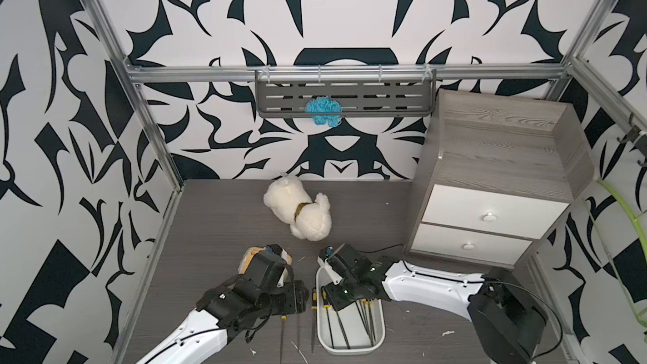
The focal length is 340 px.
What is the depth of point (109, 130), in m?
0.89
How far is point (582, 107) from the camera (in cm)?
87.0
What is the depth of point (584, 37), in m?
0.86
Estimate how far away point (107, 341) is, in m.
0.88
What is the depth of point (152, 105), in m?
1.03
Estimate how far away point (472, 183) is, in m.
0.79
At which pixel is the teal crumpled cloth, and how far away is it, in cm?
(326, 104), 92.0 cm
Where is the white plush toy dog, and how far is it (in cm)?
(310, 219), 101.7 cm
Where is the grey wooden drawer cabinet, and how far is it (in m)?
(493, 172), 0.811 m
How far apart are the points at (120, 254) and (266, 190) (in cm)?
43.8
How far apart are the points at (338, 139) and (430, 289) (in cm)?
69.3
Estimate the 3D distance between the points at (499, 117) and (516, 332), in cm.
62.4
